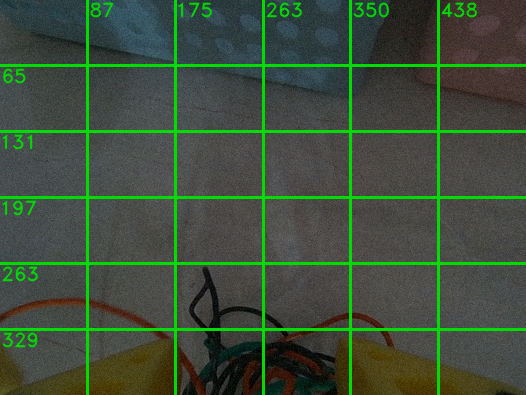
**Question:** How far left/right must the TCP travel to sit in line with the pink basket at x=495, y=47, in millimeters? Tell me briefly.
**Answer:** For the pink basket at x=495, y=47: 83 mm to the right.

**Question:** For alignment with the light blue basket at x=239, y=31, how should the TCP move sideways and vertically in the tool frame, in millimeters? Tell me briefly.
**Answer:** 7 mm to the left and 77 mm up.

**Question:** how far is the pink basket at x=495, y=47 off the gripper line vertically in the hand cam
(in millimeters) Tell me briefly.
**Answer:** Should be 72 mm up.

